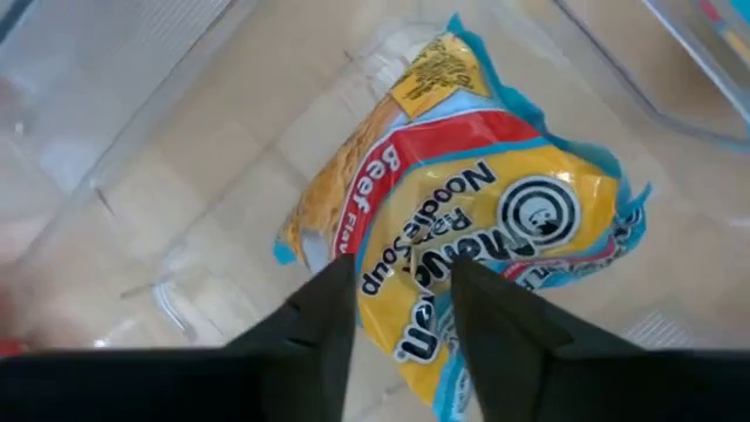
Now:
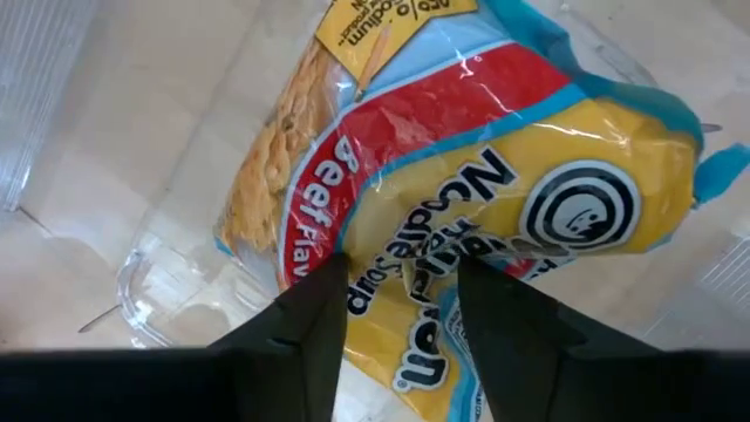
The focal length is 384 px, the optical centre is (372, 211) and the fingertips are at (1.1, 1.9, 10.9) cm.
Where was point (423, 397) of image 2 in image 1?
[417, 369]
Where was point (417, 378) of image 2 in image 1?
[414, 350]
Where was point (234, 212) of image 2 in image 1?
[305, 210]
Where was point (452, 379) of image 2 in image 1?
[443, 356]
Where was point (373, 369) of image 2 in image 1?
[379, 335]
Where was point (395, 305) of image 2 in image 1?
[402, 285]
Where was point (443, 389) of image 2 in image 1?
[434, 365]
